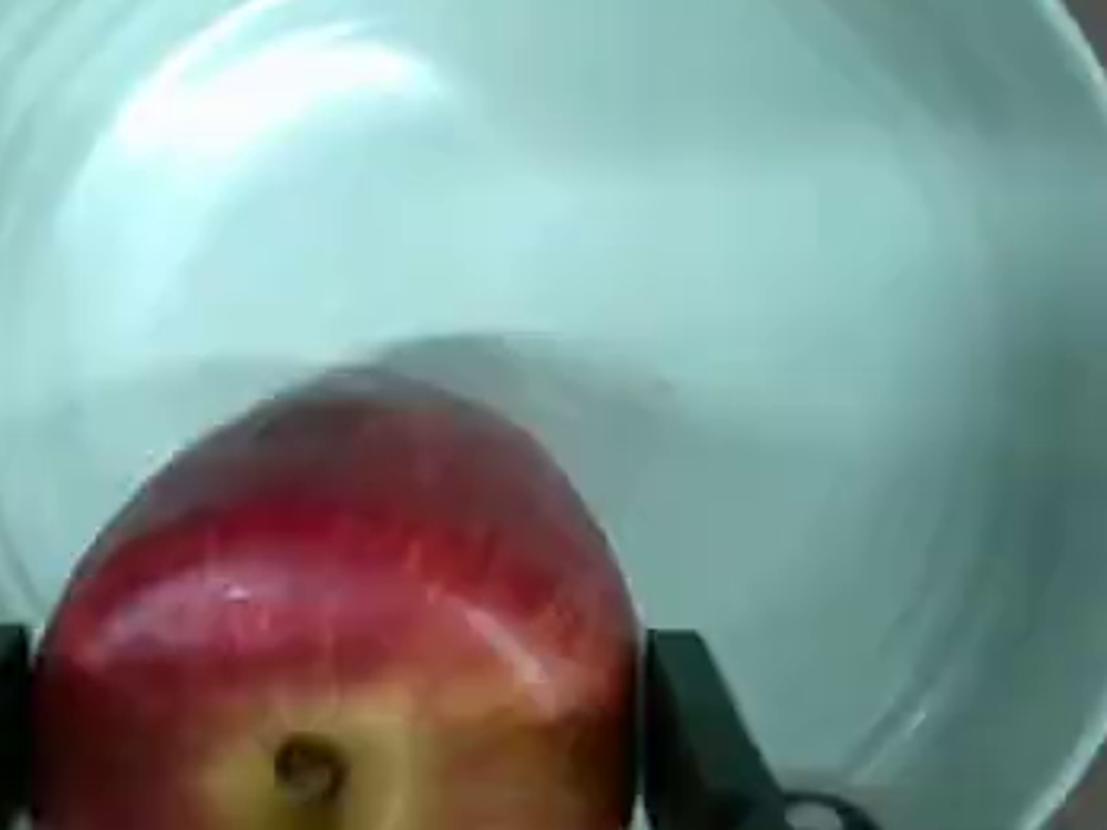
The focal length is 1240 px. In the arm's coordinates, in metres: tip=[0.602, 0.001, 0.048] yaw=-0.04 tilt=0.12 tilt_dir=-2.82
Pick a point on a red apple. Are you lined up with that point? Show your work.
Red apple: pixel (333, 742)
Spot straight below the gripper: (342, 665)
Offset right in the image ≈ 0.005 m
Offset up in the image ≈ 0.008 m, ignoring height (the point only appears below the landing spot because of the viewpoint)
Image right, in the arm's axes = (cos(yaw), sin(yaw)) = (cos(-0.04), sin(-0.04)) = (0.999, -0.040)
Image up, in the arm's axes = (-sin(yaw), cos(yaw)) = (0.040, 0.999)
Move = offset right · image right + offset up · image up = 0.005 · (0.999, -0.040) + 0.008 · (0.040, 0.999) = (0.005, 0.008) m
New position = tip + move = (0.602, 0.001) + (0.005, 0.008) = (0.607, 0.009) m
Length of the move = √(0.005² + 0.008²) = 0.009 m
Lined up (within 0.02 m)? 0.009 < 0.02, so yes
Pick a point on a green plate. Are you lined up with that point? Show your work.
Green plate: pixel (467, 119)
Spot straight below the gripper: (342, 665)
Offset right in the image ≈ 0.011 m
Offset up in the image ≈ 0.067 m
Image right, in the arm's axes = (cos(yaw), sin(yaw)) = (cos(-0.04), sin(-0.04)) = (0.999, -0.040)
Image up, in the arm's axes = (-sin(yaw), cos(yaw)) = (0.040, 0.999)
Move = offset right · image right + offset up · image up = 0.011 · (0.999, -0.040) + 0.067 · (0.040, 0.999) = (0.014, 0.066) m
New position = tip + move = (0.602, 0.001) + (0.014, 0.066) = (0.616, 0.067) m
Length of the move = √(0.014² + 0.066²) = 0.067 m
Lined up (within 0.02 m)? 0.067 ≥ 0.02, so no
